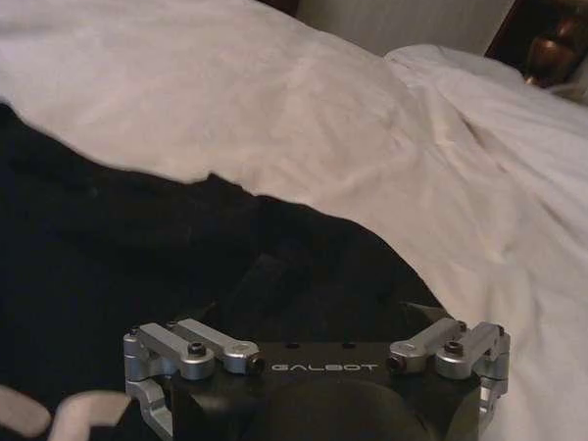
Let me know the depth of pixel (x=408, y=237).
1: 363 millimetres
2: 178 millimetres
1: 363 millimetres
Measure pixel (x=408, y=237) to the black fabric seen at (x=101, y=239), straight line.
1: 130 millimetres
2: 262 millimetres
2: 262 millimetres
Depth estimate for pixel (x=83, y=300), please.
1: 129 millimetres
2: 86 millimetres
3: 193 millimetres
3: 193 millimetres
